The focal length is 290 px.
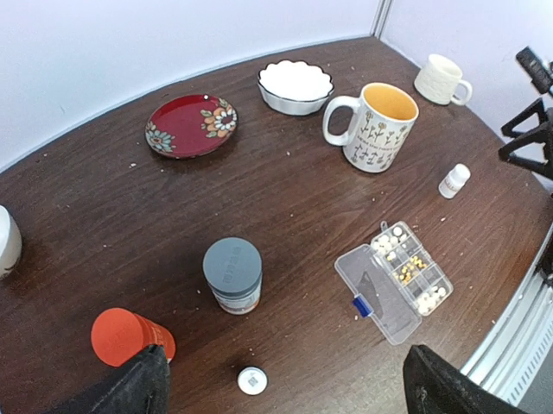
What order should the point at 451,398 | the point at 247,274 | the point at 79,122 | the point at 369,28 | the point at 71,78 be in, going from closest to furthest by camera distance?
the point at 451,398, the point at 247,274, the point at 71,78, the point at 79,122, the point at 369,28

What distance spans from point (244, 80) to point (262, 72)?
0.07 m

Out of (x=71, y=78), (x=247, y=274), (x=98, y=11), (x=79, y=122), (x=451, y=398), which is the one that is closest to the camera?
(x=451, y=398)

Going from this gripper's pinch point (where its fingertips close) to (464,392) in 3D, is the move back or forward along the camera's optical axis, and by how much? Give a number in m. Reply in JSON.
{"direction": "back", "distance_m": 0.035}

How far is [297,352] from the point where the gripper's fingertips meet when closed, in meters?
0.24

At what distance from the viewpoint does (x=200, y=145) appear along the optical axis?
1.446 feet

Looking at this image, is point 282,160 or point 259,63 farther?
point 259,63

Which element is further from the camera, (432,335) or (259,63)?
(259,63)

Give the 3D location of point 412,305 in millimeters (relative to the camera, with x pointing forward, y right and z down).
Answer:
(342, 167, 118)

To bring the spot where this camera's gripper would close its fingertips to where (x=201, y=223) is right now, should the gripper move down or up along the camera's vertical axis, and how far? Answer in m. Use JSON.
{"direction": "up", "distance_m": 0.041}

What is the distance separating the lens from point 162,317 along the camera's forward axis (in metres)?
0.31

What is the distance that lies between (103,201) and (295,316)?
0.32 m

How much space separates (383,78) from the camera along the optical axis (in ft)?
2.00

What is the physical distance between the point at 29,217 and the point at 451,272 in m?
0.67

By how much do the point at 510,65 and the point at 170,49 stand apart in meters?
0.78

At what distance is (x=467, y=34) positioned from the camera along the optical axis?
54.7 cm

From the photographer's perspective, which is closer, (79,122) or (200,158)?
(200,158)

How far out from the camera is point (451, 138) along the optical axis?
1.737ft

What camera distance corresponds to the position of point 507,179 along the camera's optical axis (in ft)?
1.62

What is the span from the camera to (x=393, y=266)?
36.8 centimetres

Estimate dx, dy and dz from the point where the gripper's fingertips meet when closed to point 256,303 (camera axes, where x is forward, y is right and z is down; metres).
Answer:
(0.222, -0.033, 0.046)

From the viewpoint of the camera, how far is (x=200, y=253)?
1.183ft

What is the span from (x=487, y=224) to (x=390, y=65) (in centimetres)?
46.8

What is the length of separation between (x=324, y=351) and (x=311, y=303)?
2.42 inches

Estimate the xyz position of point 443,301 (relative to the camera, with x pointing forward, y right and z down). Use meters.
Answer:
(0.354, 0.223, 0.121)

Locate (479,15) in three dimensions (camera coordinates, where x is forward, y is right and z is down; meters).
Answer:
(0.492, 0.484, -0.496)

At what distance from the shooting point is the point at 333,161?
0.46m
